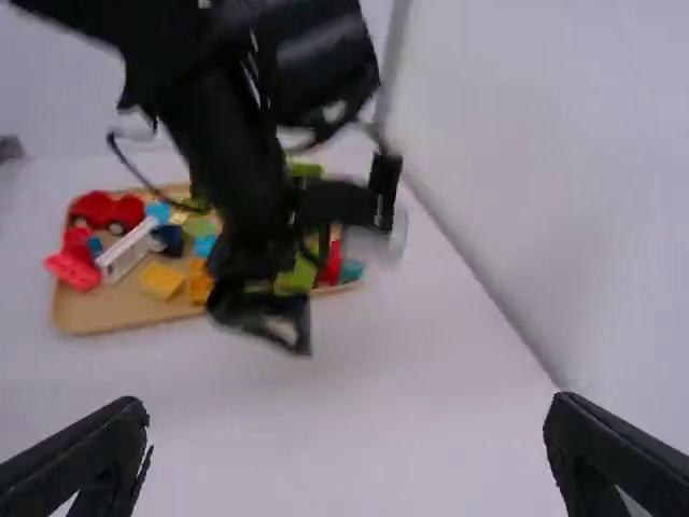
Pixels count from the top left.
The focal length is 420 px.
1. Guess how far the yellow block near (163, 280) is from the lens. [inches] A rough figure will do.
20
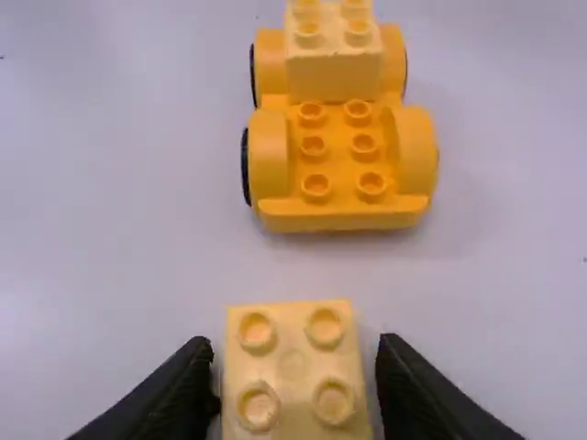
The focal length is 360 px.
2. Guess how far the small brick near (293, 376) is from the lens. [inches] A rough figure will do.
3
